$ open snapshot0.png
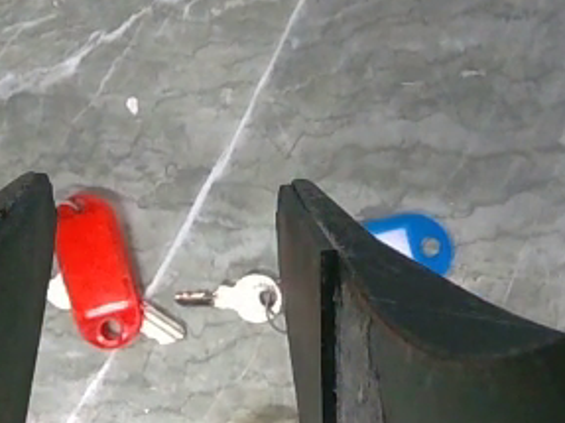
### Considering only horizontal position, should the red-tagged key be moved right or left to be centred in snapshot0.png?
Right

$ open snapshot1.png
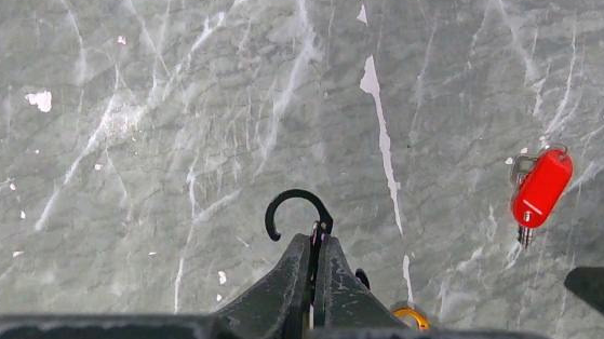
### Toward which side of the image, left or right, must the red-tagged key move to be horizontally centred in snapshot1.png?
Left

